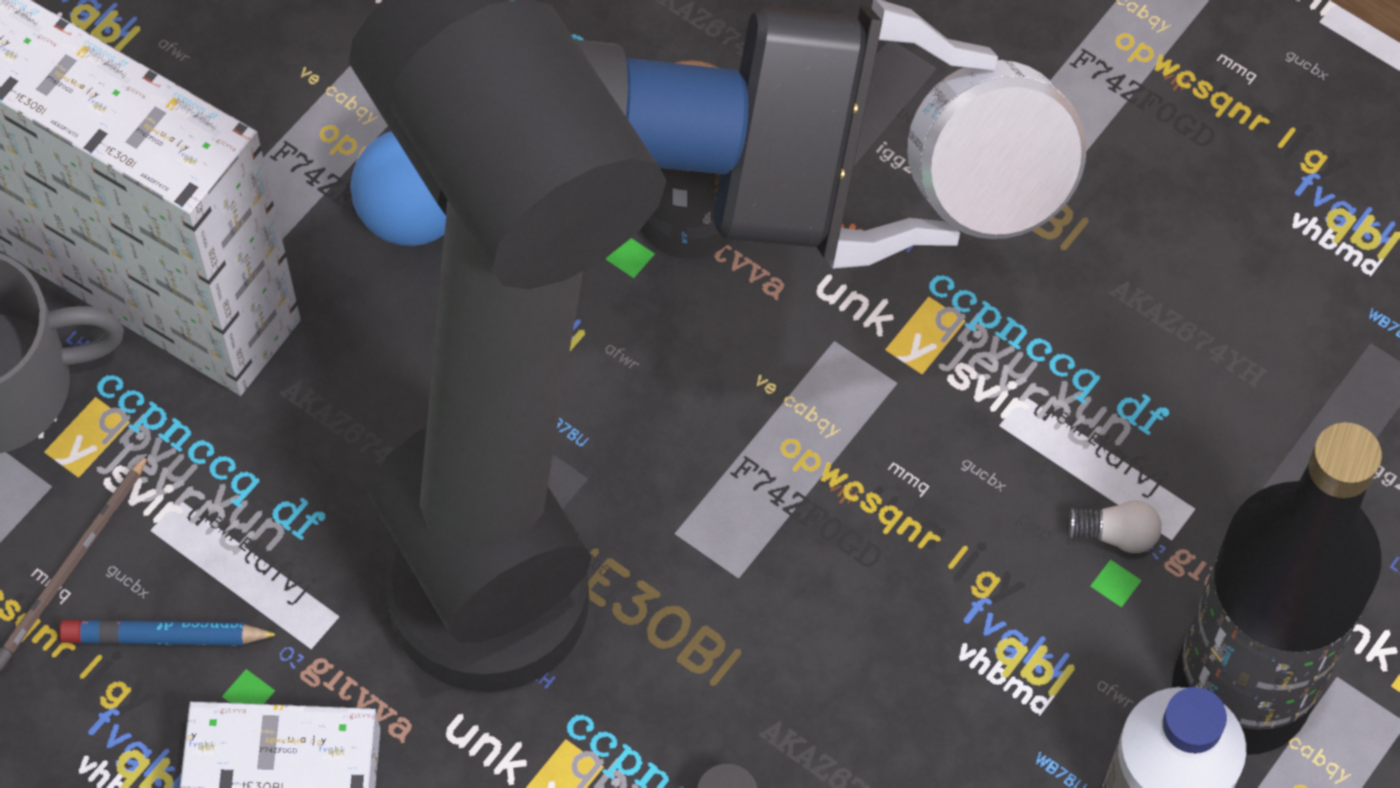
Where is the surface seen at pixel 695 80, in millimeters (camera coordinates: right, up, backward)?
(-2, 151, -1528)

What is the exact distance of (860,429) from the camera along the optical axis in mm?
1781

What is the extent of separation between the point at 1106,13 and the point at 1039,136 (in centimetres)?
35.6

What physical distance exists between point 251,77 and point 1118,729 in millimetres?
636

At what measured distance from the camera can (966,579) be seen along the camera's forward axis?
174.2 cm

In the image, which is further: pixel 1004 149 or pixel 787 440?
pixel 787 440

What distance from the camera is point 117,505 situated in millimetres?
1753

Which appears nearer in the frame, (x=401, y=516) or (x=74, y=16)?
(x=401, y=516)

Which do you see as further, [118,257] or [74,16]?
[74,16]

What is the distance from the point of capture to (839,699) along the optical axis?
171.0cm

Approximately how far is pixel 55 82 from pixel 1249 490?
684mm

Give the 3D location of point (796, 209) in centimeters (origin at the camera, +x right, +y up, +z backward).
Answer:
(4.7, 9.1, -156.3)

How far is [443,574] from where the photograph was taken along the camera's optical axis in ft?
5.262

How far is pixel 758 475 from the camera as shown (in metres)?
1.768

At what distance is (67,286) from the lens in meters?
1.809

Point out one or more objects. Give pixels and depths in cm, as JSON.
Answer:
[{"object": "mug", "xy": [39, 354], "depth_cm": 172.2}, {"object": "bottle", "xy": [1178, 743], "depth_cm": 155.8}]

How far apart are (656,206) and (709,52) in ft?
1.826

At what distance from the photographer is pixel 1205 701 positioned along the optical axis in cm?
156.1
